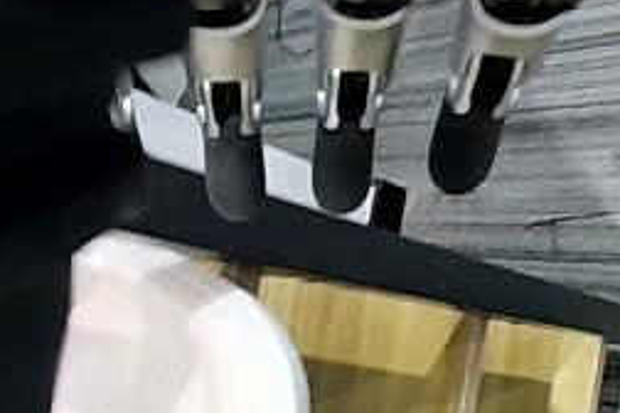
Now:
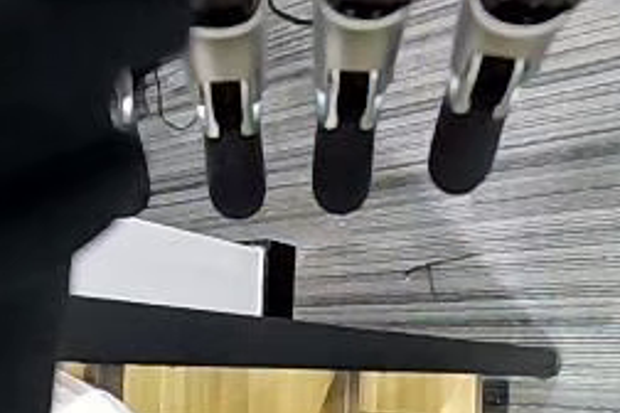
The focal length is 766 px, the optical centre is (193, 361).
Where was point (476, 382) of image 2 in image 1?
[599, 349]
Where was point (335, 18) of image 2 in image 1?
on the gripper
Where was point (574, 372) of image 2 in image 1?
out of view
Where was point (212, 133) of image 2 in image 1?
on the gripper
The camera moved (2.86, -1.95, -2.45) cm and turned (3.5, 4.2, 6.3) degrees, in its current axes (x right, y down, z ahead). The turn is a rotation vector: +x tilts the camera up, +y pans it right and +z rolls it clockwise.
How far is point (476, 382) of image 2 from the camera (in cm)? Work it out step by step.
Match in image 1: (599, 349)
Lens distortion: small
Without the rotation = (599, 349) rotated by (-3.5, -4.2, -6.3) degrees = (528, 355)
Disparity in x = 528 - 476 = 52 px
Pixels from centre = 528 - 193 = 335 px
Depth = (focal length * move right - pixels from centre * move ahead) / disparity = (766 * 2.86 - 335 * (-2.45)) / 52 = (2190.76 - (-820.75)) / 52 = 3011.51 / 52 = 57.9 cm
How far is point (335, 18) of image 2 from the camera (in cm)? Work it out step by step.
Match in image 1: it moves with the camera, so can't triangulate
Depth by eye: about 13.0 cm
